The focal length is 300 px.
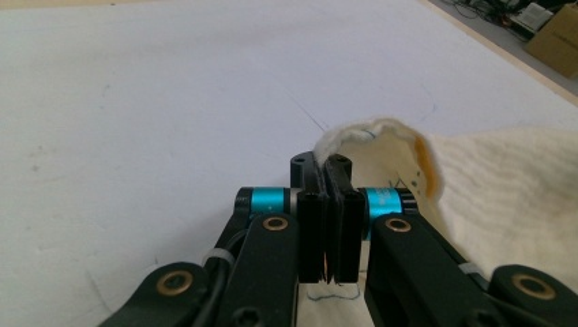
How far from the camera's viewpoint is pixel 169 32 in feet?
0.733

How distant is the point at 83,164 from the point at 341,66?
204mm

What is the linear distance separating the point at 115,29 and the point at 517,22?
11.448 ft

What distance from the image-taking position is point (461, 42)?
371 millimetres

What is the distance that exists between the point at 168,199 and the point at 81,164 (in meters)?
0.045

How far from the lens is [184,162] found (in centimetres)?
15.6

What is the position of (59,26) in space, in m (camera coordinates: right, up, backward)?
(-0.153, 0.092, -0.196)

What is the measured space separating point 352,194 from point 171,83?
0.155 m

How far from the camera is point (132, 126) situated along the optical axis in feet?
0.530

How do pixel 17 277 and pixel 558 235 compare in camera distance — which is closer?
pixel 17 277

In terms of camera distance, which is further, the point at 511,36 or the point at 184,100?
the point at 511,36

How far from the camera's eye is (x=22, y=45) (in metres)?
0.177

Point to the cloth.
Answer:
(477, 184)

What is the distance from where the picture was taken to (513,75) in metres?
0.348

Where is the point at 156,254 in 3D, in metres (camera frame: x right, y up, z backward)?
(-0.056, -0.038, -0.124)

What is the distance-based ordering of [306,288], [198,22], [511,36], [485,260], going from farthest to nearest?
[511,36] > [198,22] > [485,260] > [306,288]

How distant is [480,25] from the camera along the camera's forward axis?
8.341 feet

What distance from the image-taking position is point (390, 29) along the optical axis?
337mm
